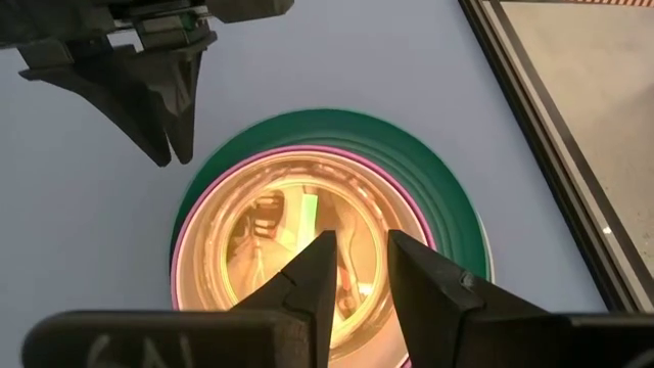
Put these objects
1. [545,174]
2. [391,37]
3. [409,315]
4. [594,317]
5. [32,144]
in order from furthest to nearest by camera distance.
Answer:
[391,37]
[545,174]
[32,144]
[409,315]
[594,317]

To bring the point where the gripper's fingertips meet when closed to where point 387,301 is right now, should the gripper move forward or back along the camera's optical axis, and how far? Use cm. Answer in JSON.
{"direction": "forward", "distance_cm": 12.5}

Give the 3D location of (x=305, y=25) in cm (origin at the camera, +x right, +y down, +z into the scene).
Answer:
(-3.0, -19.6, 40.4)

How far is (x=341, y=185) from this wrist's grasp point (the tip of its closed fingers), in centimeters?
16.8

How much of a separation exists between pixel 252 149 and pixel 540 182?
31.3cm

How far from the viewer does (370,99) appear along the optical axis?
1.223 ft

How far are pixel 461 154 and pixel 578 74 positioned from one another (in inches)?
75.58

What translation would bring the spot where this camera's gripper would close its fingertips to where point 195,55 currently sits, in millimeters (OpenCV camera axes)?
(-85, -91, 75)

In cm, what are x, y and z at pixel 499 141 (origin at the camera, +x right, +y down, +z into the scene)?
(19.7, -5.1, 38.1)

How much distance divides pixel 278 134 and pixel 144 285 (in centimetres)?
16.6

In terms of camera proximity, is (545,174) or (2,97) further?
(545,174)

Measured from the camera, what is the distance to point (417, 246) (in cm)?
9.1

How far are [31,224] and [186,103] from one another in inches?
7.42

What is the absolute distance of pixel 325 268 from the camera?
3.00 inches

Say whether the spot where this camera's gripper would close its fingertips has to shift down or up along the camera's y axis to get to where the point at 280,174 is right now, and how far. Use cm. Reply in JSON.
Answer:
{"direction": "up", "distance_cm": 2.8}

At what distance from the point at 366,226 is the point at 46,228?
259mm

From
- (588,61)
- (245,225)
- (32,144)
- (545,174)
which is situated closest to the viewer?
(245,225)

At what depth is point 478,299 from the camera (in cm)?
6.2

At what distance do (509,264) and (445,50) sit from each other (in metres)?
0.274

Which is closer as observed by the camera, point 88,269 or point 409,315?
point 409,315

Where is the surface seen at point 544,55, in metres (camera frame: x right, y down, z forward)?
(1.160, -0.699, 1.767)

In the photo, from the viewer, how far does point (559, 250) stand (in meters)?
0.334

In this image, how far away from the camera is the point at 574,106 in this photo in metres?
1.658

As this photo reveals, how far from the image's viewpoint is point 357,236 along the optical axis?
0.860 ft

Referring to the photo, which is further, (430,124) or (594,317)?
(430,124)

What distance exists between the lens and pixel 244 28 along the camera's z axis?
386 millimetres

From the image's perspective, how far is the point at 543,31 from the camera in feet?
6.066
